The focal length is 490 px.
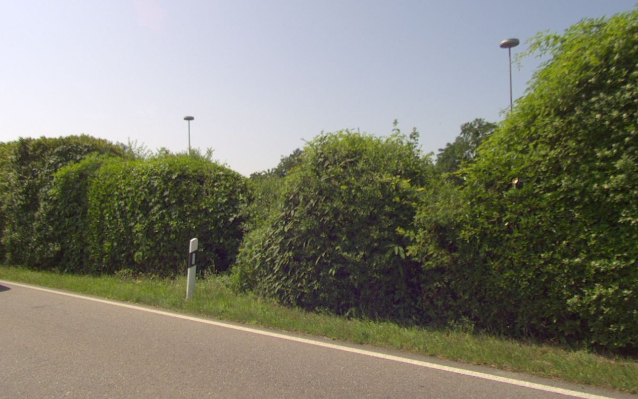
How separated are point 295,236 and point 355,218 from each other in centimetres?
104

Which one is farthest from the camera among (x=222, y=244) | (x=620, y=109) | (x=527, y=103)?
(x=222, y=244)

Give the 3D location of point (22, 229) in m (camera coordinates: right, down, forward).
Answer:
(-7.62, 0.76, 12.05)

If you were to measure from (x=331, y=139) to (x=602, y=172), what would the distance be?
12.3 ft

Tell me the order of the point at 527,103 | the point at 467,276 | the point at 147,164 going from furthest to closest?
1. the point at 147,164
2. the point at 527,103
3. the point at 467,276

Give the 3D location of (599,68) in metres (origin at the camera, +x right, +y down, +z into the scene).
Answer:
(2.70, -1.24, 5.07)

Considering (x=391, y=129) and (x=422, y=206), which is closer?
(x=422, y=206)

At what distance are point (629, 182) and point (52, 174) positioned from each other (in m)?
11.7

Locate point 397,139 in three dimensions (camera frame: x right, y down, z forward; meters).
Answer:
(1.15, -0.87, 7.47)

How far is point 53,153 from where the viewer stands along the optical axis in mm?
11866

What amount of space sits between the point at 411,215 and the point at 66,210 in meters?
8.73

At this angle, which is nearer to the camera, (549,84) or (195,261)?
(549,84)

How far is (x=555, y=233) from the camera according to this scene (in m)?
5.24

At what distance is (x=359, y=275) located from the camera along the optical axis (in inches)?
258

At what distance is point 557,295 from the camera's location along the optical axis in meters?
5.38

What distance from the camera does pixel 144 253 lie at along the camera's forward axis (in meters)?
10.0

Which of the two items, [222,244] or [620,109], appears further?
[222,244]

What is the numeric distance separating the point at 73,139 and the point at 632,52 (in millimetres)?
11850

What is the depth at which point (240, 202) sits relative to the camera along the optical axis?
965 centimetres

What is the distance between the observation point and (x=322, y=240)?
6.87 m

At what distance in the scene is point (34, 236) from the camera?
11.9 m

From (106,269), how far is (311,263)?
604cm

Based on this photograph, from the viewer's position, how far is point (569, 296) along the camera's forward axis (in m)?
5.17
